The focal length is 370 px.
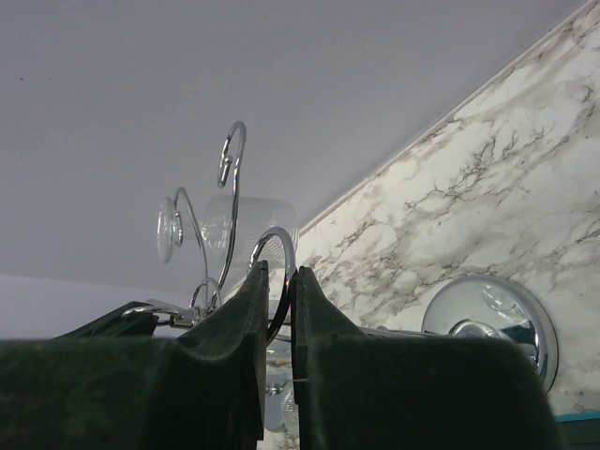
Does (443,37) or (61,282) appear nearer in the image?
(443,37)

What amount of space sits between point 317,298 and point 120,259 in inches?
32.49

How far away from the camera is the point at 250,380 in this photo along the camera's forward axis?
78mm

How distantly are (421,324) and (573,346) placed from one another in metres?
0.172

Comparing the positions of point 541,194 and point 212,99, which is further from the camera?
point 212,99

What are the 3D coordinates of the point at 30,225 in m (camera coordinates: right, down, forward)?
(-0.507, -0.004, 0.676)

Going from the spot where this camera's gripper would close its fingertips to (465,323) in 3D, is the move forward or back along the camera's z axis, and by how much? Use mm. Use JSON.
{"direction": "forward", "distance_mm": 264}

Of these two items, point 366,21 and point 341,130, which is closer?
point 366,21

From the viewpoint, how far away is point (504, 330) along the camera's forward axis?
1.254 ft

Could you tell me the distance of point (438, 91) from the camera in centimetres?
49.9

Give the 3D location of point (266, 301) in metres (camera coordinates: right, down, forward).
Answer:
(-0.011, 0.022, 0.110)

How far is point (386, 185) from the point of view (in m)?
0.593

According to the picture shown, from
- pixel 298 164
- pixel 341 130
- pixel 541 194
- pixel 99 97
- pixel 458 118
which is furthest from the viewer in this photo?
pixel 298 164

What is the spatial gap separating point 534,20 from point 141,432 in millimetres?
544

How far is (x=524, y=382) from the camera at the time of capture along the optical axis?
0.031 m

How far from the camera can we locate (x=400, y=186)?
56.7 centimetres

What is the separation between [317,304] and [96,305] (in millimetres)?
944

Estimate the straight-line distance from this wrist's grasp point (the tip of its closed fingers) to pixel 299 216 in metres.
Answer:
0.594

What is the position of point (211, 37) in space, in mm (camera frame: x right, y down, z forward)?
(-103, -214, 412)

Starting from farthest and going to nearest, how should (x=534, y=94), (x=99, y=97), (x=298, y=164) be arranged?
(x=298, y=164)
(x=99, y=97)
(x=534, y=94)

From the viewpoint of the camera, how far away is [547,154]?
0.397 metres

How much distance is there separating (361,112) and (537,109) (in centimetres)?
21.7

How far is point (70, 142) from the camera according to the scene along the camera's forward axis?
20.51 inches

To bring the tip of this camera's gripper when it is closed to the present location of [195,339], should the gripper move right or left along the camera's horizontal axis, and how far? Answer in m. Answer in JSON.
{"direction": "left", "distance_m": 0.017}

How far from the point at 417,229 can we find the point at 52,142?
1.749 ft

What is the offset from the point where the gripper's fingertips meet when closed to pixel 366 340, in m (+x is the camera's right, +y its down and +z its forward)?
(0.012, -0.009, -0.115)

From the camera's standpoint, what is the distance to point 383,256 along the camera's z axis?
562 mm
